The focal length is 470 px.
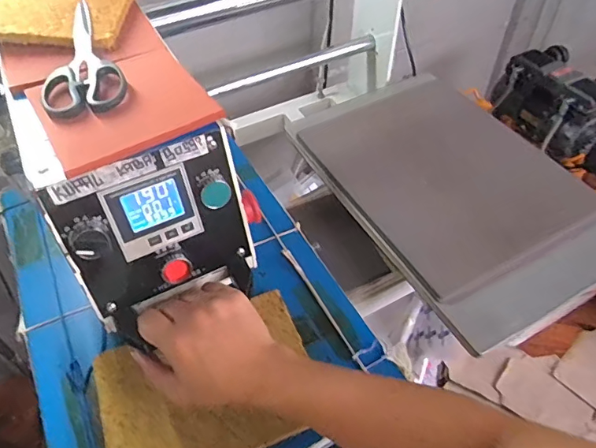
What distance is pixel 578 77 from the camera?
4.136ft

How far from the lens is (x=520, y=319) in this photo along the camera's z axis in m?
0.721

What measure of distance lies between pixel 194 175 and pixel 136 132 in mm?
58

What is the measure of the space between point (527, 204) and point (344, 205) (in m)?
0.325

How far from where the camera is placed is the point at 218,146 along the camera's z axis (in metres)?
0.400

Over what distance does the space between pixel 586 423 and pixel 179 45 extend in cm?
167.6

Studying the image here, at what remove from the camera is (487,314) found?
719 millimetres

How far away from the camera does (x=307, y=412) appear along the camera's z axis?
40.2 cm

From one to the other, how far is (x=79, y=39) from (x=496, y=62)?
1.819 meters

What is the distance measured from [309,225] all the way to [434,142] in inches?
12.73

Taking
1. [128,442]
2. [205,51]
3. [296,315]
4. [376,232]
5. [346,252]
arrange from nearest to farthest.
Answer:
[128,442] → [296,315] → [376,232] → [346,252] → [205,51]

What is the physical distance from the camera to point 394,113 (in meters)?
1.041

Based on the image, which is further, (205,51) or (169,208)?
(205,51)

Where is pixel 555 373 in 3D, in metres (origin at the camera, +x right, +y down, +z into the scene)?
(0.861, 0.498, 1.593)

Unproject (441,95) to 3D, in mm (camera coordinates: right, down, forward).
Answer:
(325, -291, 1063)

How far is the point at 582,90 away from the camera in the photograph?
1.224 meters

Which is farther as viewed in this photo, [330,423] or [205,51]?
[205,51]

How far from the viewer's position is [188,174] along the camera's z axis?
0.400m

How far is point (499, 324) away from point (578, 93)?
834mm

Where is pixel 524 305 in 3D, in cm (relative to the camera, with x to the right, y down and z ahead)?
(34.9, 12.5, 73.0)

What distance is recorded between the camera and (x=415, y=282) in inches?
30.07

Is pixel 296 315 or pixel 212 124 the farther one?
pixel 296 315

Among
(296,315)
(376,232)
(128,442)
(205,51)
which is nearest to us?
(128,442)
